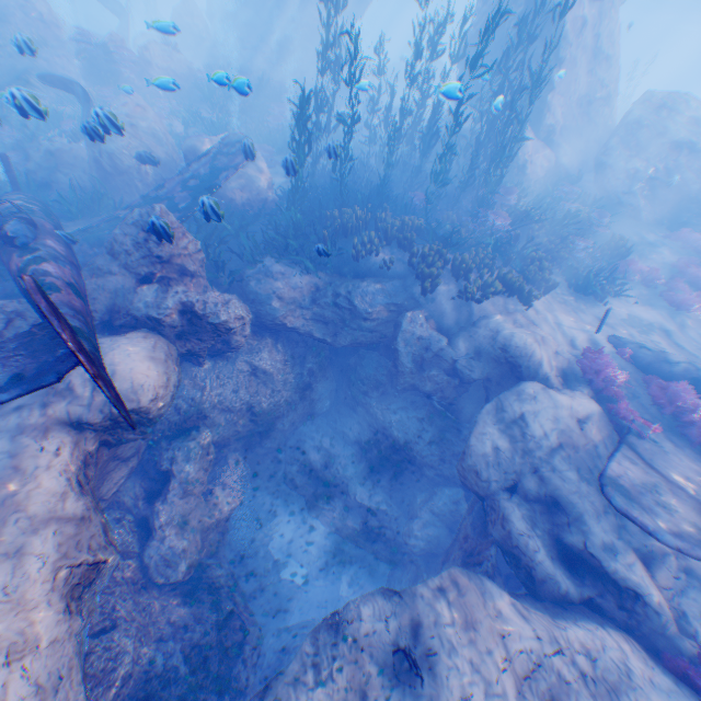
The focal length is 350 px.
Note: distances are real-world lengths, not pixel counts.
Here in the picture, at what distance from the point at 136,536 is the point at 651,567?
10.0 metres

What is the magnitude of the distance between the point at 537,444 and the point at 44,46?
26212mm

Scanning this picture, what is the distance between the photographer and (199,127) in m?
18.7

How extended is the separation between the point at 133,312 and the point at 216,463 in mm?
5247

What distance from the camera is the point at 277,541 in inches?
797

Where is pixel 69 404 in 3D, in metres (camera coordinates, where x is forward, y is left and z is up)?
(5.75, 4.61, -0.89)

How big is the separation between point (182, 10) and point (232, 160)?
26.3 metres

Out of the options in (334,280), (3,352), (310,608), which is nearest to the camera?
(3,352)

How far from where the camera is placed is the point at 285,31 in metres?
25.2

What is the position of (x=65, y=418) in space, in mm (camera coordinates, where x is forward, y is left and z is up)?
(5719, 4655, -1117)

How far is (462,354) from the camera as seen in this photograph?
394 inches

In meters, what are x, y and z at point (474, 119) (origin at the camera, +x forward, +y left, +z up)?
(15.43, -5.47, 10.15)

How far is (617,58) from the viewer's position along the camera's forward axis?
18734mm

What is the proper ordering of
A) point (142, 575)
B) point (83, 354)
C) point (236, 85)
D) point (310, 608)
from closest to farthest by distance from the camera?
point (83, 354) < point (142, 575) < point (236, 85) < point (310, 608)

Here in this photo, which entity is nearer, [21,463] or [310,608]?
[21,463]

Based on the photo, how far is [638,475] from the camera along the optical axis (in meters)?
6.59

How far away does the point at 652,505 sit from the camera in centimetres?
598

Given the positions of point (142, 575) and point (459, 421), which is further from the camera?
point (459, 421)

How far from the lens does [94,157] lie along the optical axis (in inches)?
477

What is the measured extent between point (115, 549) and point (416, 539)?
304 inches

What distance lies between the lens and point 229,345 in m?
8.97

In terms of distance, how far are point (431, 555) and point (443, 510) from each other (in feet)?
4.97

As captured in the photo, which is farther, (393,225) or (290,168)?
(393,225)
